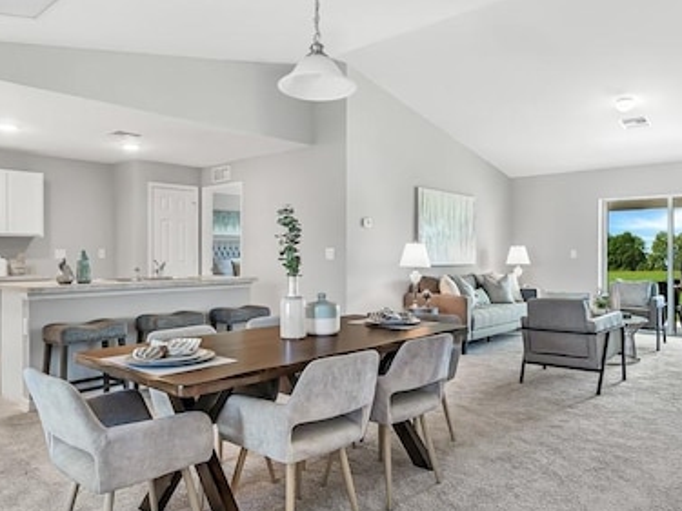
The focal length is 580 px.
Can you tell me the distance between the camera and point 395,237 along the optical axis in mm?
6667

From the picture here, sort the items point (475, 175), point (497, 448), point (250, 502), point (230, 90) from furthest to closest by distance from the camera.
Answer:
point (475, 175)
point (230, 90)
point (497, 448)
point (250, 502)

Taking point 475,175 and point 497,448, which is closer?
point 497,448

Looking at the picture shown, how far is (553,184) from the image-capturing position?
8.56m

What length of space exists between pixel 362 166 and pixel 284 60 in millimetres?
1358

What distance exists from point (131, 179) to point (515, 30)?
16.0 feet

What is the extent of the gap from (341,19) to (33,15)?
2116mm

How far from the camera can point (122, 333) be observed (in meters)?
4.38

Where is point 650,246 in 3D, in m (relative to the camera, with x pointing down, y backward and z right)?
(-0.13, -7.86, 4.31)

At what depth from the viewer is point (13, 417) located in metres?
3.98

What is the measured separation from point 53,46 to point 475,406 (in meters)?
4.10

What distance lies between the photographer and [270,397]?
296 centimetres

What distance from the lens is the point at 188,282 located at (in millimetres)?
5090

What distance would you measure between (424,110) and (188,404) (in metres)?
5.30

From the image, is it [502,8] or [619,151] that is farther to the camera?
[619,151]

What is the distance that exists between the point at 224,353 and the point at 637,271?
7228 millimetres

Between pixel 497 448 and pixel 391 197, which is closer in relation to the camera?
pixel 497 448

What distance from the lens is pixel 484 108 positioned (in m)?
6.57

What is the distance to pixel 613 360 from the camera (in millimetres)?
5848

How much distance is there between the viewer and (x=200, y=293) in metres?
5.32

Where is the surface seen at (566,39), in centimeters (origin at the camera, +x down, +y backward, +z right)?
(-183, -480, 192)

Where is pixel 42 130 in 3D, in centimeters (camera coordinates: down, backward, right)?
(-119, -556, -281)

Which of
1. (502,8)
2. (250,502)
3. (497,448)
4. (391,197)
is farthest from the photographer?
(391,197)
